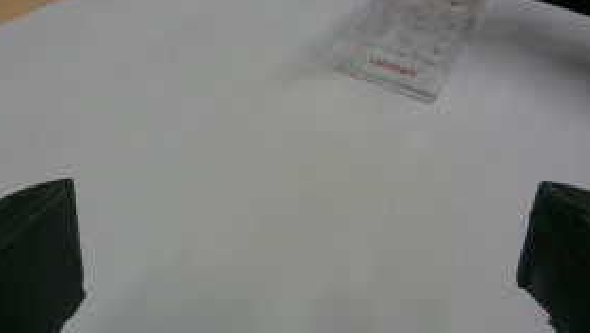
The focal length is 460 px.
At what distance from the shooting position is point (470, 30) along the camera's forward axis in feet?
1.51

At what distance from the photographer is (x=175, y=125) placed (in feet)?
1.04

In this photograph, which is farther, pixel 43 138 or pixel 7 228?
pixel 43 138

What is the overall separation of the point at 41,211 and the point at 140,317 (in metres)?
0.16

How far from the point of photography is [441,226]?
27.7 cm

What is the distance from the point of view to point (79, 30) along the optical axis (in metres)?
0.39

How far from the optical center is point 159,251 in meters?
0.24

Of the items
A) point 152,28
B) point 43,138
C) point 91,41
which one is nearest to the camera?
point 43,138

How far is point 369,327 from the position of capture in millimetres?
224

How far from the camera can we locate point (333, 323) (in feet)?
0.73

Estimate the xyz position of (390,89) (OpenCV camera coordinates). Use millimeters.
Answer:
(75, -61, 374)

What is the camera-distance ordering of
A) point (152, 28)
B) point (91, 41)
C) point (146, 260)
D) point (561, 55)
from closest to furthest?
point (146, 260) → point (91, 41) → point (152, 28) → point (561, 55)

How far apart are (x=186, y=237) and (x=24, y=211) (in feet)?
0.60

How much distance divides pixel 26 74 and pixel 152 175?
0.507 feet

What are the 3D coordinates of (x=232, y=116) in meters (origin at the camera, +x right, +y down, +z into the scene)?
(-0.045, -0.035, 0.329)

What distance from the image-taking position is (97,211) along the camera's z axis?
0.25 metres

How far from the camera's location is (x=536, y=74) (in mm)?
413

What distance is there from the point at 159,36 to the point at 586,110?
0.36 metres

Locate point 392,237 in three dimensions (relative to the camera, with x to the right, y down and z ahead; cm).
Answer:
(5.5, 4.1, 26.6)

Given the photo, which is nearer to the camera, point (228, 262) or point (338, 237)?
point (228, 262)

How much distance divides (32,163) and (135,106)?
8.2cm

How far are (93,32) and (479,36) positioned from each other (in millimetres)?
356
